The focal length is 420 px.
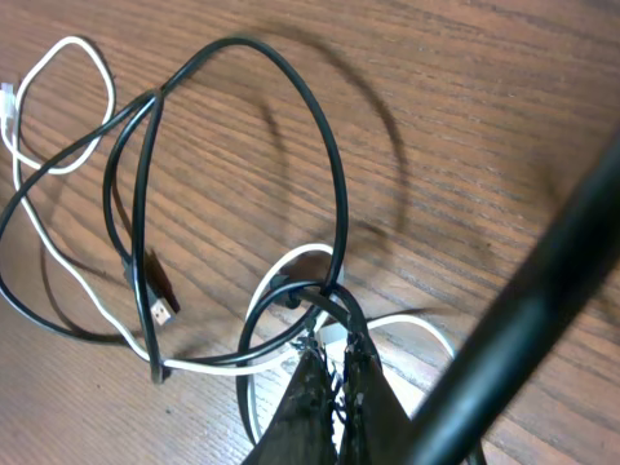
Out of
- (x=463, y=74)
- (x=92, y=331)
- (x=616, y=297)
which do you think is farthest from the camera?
(x=92, y=331)

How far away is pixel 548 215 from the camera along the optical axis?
17.0 centimetres

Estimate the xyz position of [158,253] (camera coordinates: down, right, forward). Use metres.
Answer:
(0.013, -0.090, 0.252)

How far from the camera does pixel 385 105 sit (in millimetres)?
198

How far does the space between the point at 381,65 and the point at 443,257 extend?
0.10m

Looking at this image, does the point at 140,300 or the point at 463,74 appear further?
the point at 140,300

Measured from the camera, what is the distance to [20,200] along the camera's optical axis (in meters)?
0.30

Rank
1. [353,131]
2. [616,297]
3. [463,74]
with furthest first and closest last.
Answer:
1. [353,131]
2. [463,74]
3. [616,297]

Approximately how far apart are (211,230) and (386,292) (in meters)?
0.10

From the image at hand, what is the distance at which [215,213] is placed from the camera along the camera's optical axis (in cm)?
23.6

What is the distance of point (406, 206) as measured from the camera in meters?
0.19

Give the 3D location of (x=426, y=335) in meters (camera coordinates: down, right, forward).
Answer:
(0.047, 0.054, 0.190)

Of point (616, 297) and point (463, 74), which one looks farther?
point (463, 74)

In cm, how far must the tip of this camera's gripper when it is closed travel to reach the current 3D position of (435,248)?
11.1

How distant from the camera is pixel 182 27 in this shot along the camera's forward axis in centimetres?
24.6

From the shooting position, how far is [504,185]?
0.18 metres

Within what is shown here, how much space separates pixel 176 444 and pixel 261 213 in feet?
0.48

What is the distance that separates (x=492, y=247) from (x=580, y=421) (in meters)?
0.08

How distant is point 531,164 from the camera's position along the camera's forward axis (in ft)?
0.57

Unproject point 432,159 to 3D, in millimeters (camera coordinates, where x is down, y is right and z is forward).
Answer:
(-33, 56, 189)

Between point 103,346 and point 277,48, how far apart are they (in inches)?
8.23

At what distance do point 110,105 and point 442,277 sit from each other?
22.5 centimetres

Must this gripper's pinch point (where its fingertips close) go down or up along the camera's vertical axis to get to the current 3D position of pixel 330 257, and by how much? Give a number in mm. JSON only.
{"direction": "up", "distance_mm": 22}

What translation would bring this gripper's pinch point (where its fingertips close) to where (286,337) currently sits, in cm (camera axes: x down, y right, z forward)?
(1.8, -1.5, 11.4)

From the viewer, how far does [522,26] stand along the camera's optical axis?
174 mm

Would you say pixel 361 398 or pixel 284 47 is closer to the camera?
pixel 361 398

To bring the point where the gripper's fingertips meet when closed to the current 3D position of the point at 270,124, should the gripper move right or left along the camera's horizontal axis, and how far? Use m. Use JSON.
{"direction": "left", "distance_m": 0.024}
